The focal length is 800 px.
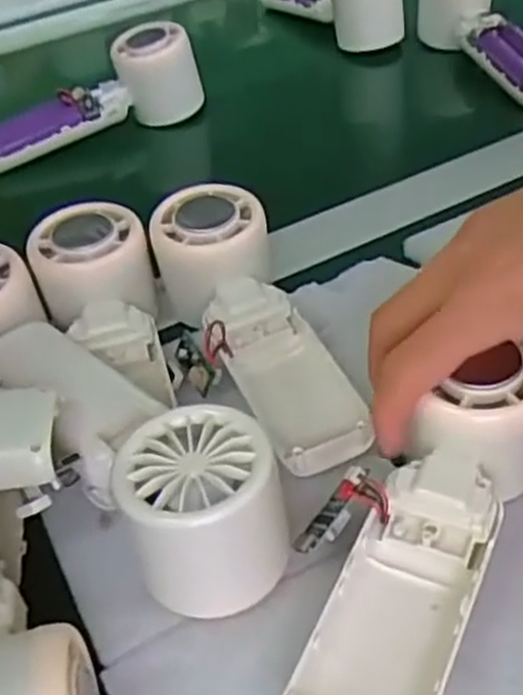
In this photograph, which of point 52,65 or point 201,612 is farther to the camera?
point 52,65

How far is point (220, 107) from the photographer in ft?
2.014

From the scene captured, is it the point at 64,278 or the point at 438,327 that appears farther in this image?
the point at 64,278

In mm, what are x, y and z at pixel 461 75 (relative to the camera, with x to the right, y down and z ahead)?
(158, -216, 634)

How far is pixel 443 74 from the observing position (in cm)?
65.1

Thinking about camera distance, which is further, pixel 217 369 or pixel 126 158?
pixel 126 158

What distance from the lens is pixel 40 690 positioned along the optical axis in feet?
0.764

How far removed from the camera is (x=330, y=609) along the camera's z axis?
257mm

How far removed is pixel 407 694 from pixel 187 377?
17.1 cm

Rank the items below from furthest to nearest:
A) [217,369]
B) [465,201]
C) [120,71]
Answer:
[120,71] > [465,201] > [217,369]

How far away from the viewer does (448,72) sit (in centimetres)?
64.9

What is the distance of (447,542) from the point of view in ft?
0.900

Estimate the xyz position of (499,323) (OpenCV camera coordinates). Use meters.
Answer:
(0.076, -0.008, 0.254)

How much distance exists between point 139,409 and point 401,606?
0.402 ft

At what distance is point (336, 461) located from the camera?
1.067ft

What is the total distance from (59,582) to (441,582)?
0.142 metres

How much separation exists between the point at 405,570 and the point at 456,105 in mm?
480

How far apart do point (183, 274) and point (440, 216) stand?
6.36 inches

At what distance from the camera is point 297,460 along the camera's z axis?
1.036 ft

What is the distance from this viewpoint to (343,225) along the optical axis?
0.475m

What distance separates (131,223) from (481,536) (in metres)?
0.228

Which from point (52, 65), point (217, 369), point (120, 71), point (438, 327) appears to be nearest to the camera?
point (438, 327)

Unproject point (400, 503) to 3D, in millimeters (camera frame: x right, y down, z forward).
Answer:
(50, 55, 282)
